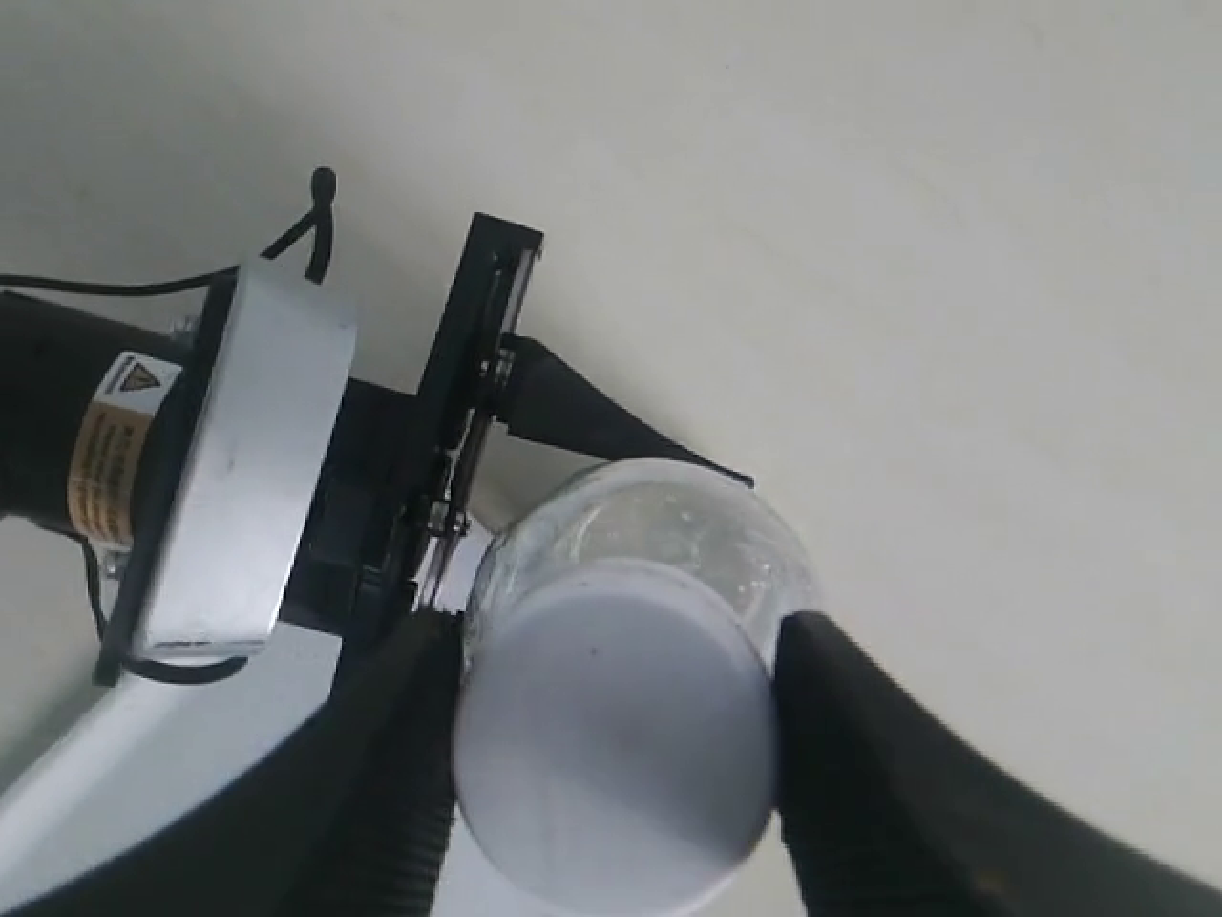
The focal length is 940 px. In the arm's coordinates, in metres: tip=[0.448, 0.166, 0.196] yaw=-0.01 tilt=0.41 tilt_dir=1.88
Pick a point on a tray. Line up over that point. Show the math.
Tray: at (115, 803)
Where the gripper would land: (683, 531)
Gap right in the picture ~ -0.209 m
Gap up in the picture ~ -0.106 m
Picture right, in the arm's axes = (cos(yaw), sin(yaw)) = (cos(-0.01), sin(-0.01)) = (1.000, -0.010)
Picture up, in the arm's axes = (-sin(yaw), cos(yaw)) = (0.010, 1.000)
Move = gap right * picture right + gap up * picture up = -0.209 * (1.000, -0.010) + (-0.106) * (0.010, 1.000) = (-0.210, -0.104) m
Target = tip + move = (0.448, 0.166) + (-0.210, -0.104) = (0.238, 0.062) m
Length of the move = sqrt((-0.210)**2 + (-0.104)**2) = 0.234 m
Lined up already (within 0.02 m)? 0.234 >= 0.02, so no
